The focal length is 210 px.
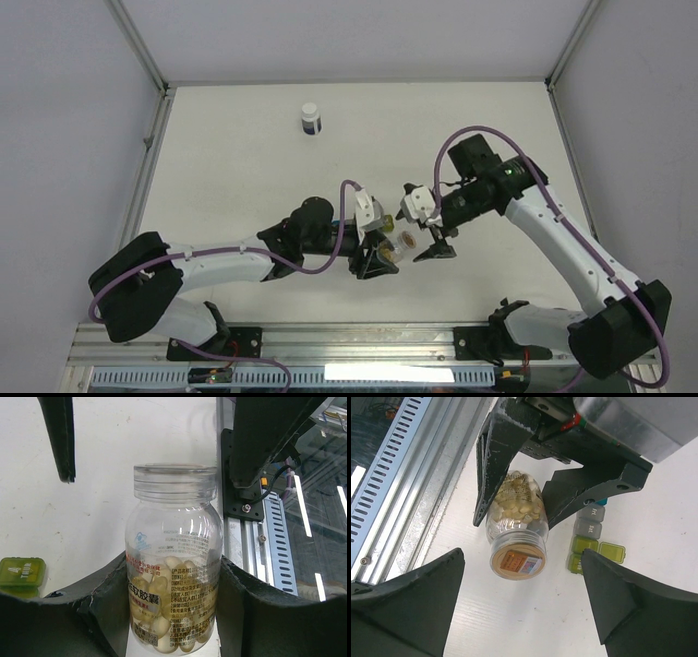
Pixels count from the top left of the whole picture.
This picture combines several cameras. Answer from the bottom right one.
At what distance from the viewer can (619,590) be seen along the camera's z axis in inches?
3.63

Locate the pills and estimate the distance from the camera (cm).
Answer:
[516, 503], 15.9 cm

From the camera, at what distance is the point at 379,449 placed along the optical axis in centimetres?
32.2

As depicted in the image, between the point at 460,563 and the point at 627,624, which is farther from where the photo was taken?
the point at 460,563

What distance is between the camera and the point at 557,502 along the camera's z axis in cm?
17.8

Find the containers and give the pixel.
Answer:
(586, 529)

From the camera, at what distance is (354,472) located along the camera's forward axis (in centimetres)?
31.3

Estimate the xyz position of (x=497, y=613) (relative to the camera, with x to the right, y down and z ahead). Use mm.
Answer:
(-42, 130, 323)

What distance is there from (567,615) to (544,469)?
0.244 m

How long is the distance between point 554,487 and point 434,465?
229 millimetres

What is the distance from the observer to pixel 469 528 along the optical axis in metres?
0.329

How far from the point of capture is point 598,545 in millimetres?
338

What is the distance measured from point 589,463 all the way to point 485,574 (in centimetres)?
23.6

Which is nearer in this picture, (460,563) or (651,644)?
(651,644)

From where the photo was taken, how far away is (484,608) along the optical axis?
321 millimetres

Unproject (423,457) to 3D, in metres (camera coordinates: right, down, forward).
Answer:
(-0.161, -0.112, 0.331)

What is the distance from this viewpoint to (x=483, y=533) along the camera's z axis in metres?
0.331

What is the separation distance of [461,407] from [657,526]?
0.399 metres

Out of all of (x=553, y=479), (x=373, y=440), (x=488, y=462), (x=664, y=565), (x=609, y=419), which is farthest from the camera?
(x=664, y=565)
